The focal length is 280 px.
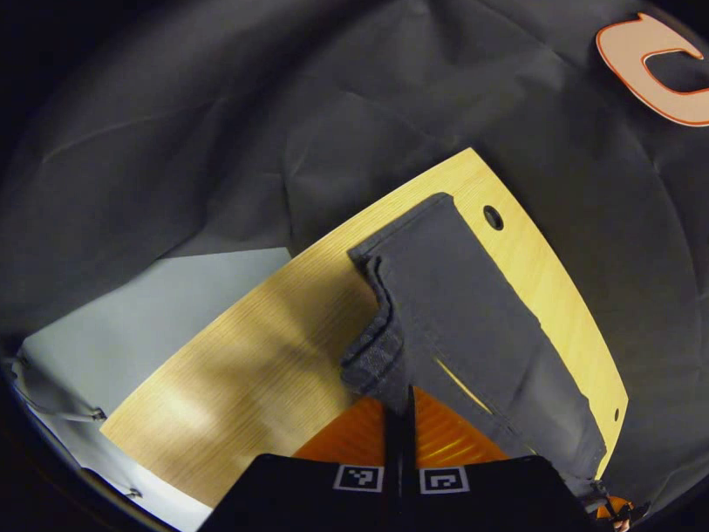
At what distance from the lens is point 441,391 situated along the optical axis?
0.797ft

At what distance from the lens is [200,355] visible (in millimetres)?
171

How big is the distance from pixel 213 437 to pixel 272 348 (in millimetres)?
96

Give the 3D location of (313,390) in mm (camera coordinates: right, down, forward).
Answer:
(-35, 109, 197)

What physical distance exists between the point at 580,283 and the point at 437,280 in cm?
53.1

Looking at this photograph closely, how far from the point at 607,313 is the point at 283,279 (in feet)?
2.441

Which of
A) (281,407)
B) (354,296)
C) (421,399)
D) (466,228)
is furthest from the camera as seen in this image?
(466,228)

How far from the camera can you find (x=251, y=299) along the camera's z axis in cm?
20.6

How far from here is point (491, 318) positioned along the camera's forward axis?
32.8 centimetres

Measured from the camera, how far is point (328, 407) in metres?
0.195

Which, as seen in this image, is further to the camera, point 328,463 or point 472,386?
point 472,386

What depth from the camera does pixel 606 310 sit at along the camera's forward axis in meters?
0.479

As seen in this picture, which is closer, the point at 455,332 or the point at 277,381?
the point at 277,381

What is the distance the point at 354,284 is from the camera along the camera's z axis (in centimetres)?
25.4

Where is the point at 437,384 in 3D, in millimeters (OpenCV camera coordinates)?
(79, 134, 246)

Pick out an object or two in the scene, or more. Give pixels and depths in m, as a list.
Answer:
- jeans (472, 321): 0.309 m

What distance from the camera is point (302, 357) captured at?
205 millimetres

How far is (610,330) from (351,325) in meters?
0.714
